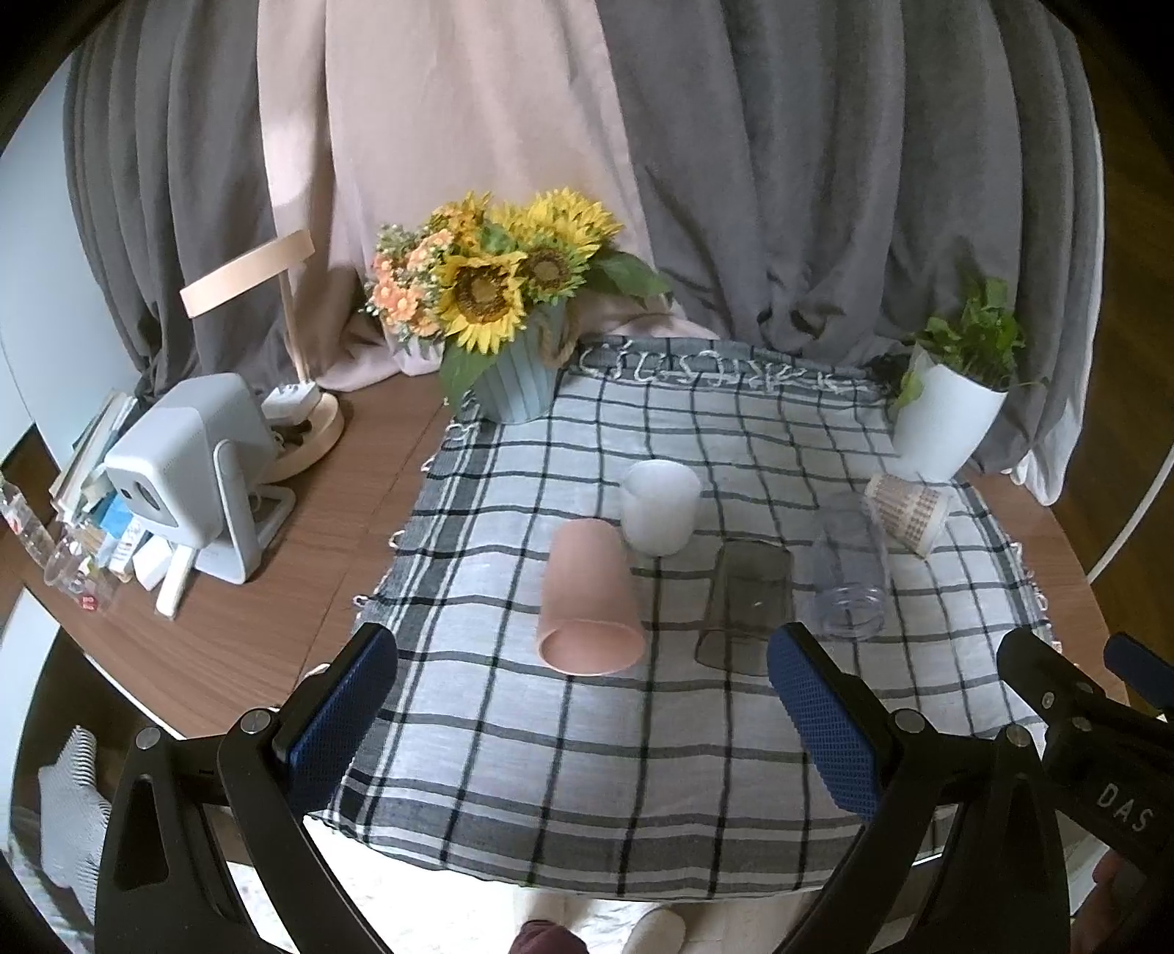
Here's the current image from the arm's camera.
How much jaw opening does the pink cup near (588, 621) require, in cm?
6.5

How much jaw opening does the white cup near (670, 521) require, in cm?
6.3

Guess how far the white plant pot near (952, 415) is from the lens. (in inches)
15.5

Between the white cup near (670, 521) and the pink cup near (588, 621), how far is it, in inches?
4.9

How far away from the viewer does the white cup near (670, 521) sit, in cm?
36.7

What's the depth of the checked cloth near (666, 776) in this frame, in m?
0.264

